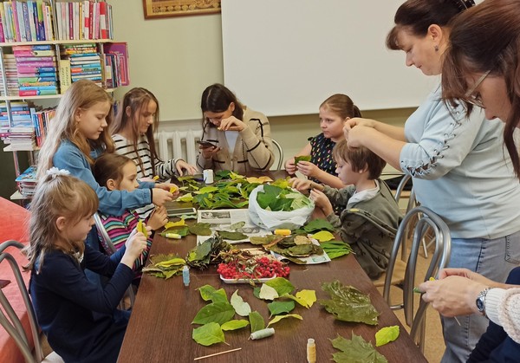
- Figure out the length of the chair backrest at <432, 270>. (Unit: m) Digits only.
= 0.45
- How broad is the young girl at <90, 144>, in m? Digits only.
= 0.33
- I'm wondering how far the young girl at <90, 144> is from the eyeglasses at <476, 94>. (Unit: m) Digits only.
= 1.75
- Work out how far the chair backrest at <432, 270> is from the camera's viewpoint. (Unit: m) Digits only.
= 2.31
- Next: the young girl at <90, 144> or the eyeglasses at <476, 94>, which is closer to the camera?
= eyeglasses
